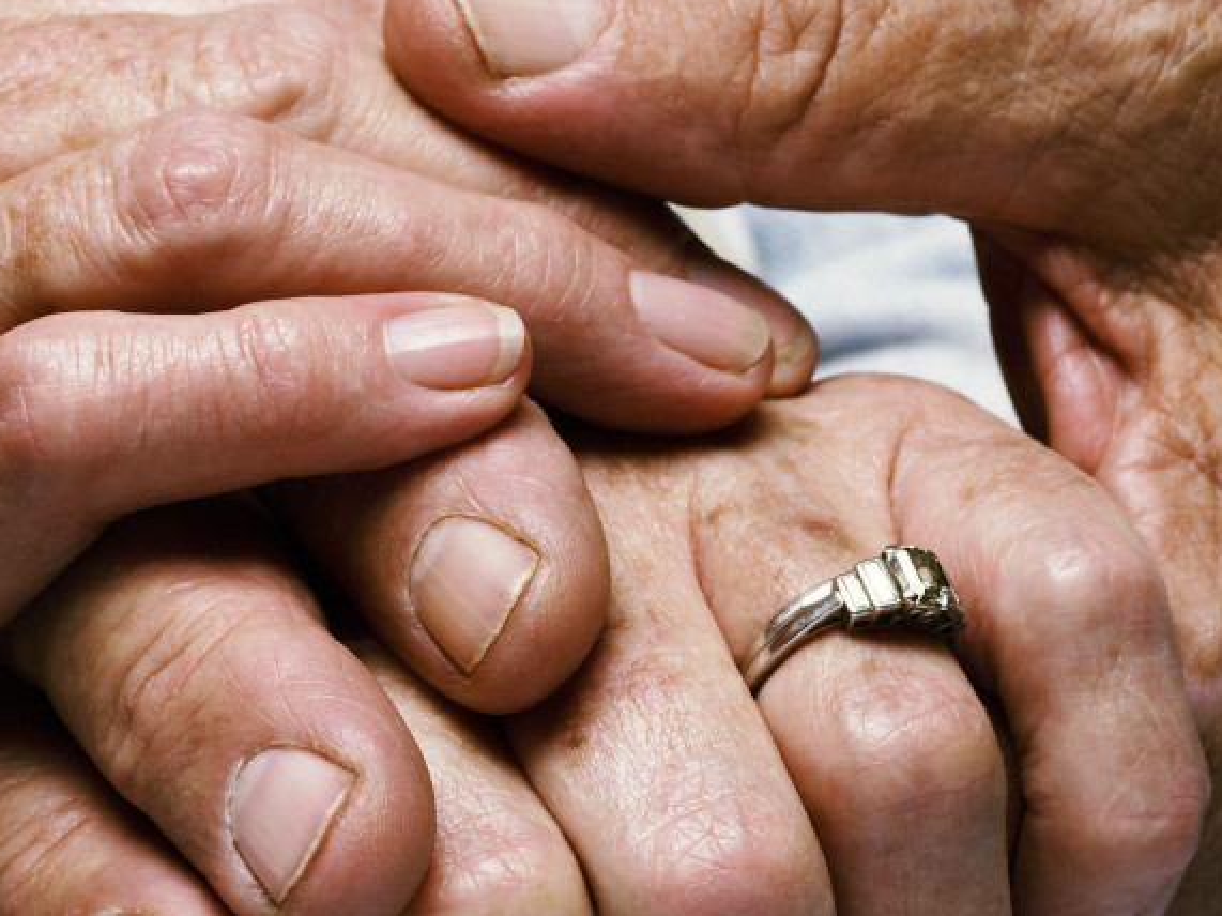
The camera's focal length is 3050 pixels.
### Let me know the depth of the silver wedding ring. Report lengths in mm. Answer in a sentence.
The range from the camera to the silver wedding ring is 271 millimeters.

### Let me know the depth of pixel (600, 418). Report lengths in mm. Answer in a sentence.
The range from the camera to pixel (600, 418) is 297 millimeters.

### Let me know the depth of pixel (1064, 187). Report lengths in mm. Answer in a sentence.
The range from the camera to pixel (1064, 187) is 291 millimeters.

### Let me know the depth of pixel (1030, 93). Report lengths in mm. Answer in a sentence.
The range from the camera to pixel (1030, 93) is 284 millimeters.

### Let me know the depth of pixel (985, 617). Report lengths in mm. Answer in a sentence.
The range from the camera to pixel (985, 617) is 276 millimeters.

### Estimate the real-world distance between pixel (985, 617) and the silver wedding ring at (863, 608). Report lengths in mm. Answer in a sentence.
A string stretched from pixel (985, 617) to the silver wedding ring at (863, 608) would measure 14 millimeters.

### Q: distance between pixel (600, 418) and pixel (1030, 93) (mm)? Answer in a sentence.
As the crow flies, pixel (600, 418) to pixel (1030, 93) is 50 millimeters.

